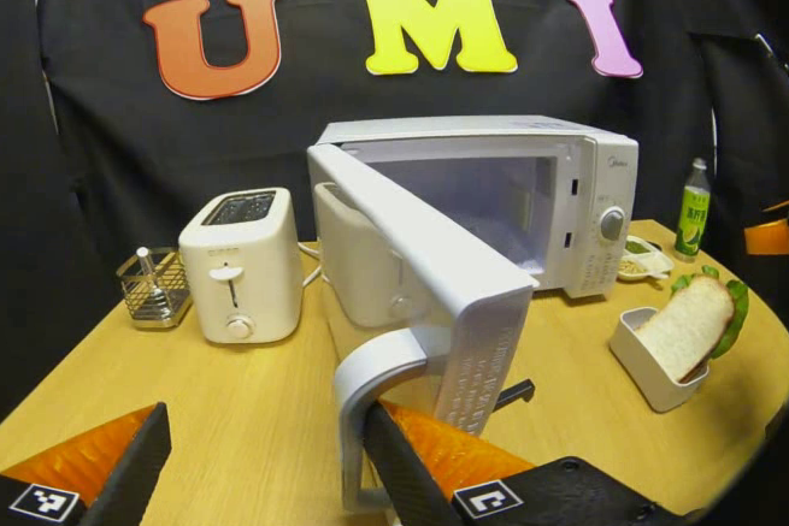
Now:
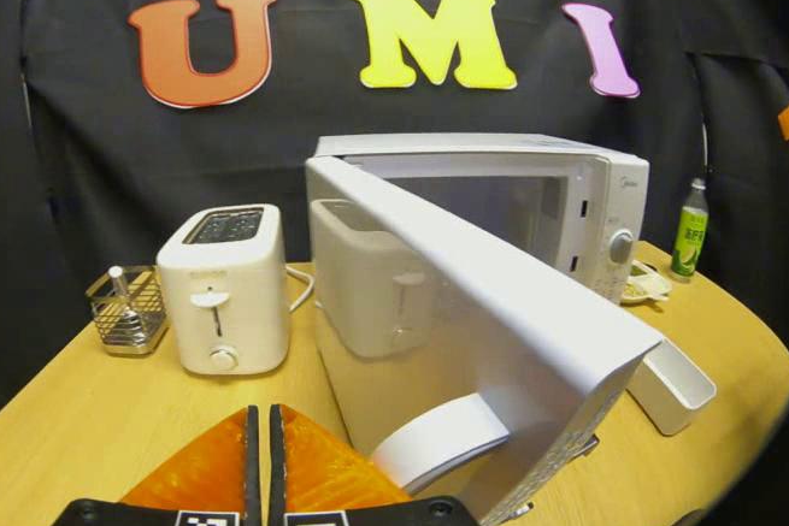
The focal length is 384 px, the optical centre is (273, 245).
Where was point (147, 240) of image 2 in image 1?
[171, 224]
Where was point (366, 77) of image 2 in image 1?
[372, 65]
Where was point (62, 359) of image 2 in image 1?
[94, 335]
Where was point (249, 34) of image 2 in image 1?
[259, 28]
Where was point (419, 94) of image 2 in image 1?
[423, 80]
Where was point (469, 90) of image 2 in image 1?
[471, 75]
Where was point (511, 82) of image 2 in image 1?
[512, 65]
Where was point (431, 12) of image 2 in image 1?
[432, 0]
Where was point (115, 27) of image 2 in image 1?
[130, 26]
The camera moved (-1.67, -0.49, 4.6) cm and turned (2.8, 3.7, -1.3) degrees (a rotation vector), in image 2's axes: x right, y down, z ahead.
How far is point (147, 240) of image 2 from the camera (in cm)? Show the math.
In image 1: (171, 224)
Lens distortion: small
Corrected for the turn = (171, 224) rotated by (-2.8, -3.7, 1.3) degrees = (144, 240)
Shift in x = 144 - 147 = -3 px, too small to triangulate
Depth by eye ≈ 74.5 cm
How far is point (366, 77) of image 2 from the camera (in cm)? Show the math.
In image 1: (372, 65)
Lens distortion: too large to triangulate
Depth by eye ≈ 65.2 cm
